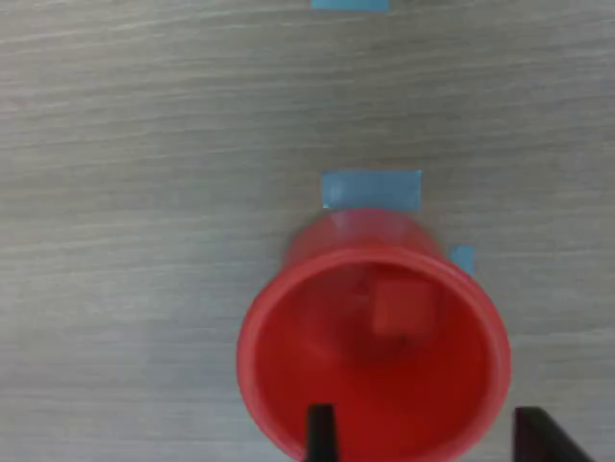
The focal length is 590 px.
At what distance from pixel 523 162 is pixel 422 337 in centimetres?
8.8

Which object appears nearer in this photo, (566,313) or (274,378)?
(274,378)

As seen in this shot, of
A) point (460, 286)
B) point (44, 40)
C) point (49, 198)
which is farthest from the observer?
point (49, 198)

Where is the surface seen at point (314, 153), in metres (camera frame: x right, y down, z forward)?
(0.004, -0.035, 0.256)

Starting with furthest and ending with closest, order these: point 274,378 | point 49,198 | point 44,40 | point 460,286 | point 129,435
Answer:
point 129,435
point 49,198
point 44,40
point 274,378
point 460,286

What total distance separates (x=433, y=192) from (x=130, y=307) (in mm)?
154

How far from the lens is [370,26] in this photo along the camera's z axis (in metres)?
0.238

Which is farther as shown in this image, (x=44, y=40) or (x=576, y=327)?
(x=576, y=327)

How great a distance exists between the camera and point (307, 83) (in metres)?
0.247

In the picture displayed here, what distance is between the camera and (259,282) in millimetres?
278

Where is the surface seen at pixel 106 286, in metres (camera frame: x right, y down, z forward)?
(-0.096, 0.026, 0.282)

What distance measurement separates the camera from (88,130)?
258 millimetres

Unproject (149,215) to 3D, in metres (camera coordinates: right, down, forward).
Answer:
(-0.072, -0.008, 0.270)

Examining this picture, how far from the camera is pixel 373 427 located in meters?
0.235

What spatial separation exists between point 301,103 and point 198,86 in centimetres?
4.4

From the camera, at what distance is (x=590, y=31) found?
0.770 ft

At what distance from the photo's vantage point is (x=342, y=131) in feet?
0.828

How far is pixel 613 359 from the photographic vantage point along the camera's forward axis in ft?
0.925

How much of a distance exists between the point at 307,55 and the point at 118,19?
7.8 cm

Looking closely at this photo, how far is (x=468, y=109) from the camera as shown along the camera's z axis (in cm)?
24.7

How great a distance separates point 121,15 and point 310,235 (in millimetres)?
118

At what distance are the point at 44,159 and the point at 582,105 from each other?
232mm

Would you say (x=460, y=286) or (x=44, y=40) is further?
(x=44, y=40)
